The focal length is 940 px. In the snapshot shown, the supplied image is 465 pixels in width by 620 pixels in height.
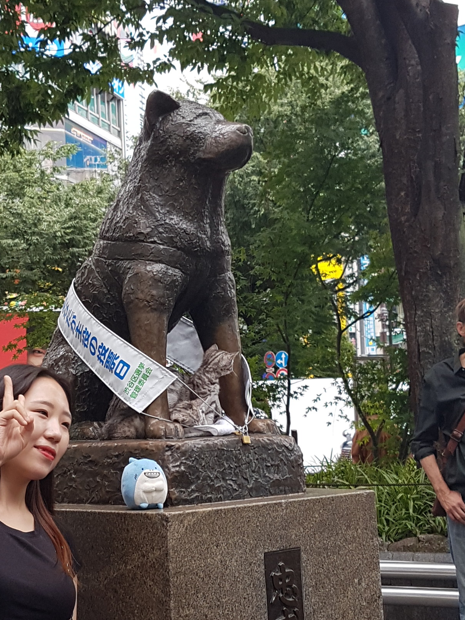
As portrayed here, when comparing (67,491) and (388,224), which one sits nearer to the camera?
(67,491)

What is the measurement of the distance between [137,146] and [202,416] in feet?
3.48

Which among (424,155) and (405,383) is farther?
(405,383)

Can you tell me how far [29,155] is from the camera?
2788cm

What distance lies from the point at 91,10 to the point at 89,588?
790cm

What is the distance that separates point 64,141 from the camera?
139 ft

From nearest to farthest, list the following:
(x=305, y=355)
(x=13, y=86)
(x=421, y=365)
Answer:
(x=421, y=365)
(x=13, y=86)
(x=305, y=355)

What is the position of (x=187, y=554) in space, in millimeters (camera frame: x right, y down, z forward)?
(-135, 734, 2811)

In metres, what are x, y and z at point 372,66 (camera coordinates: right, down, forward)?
(1.24, -2.15, 8.40)

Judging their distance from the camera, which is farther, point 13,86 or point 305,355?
point 305,355

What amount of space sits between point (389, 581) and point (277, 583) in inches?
117

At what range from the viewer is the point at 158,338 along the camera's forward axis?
132 inches

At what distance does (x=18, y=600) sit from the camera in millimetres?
2150

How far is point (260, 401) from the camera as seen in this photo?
11.3 m

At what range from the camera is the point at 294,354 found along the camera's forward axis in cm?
1236

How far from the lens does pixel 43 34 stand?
10.1 m

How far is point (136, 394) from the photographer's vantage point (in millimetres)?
3289

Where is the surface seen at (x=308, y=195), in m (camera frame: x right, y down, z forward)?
(0.91, -1.39, 11.46)

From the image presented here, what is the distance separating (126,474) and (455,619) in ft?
10.4

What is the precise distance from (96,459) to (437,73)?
5652 mm

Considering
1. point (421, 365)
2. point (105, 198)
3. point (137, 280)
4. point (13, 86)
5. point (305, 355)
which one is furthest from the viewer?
point (105, 198)

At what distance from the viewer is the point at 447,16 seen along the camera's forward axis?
784 centimetres

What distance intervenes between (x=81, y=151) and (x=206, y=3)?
3577 cm
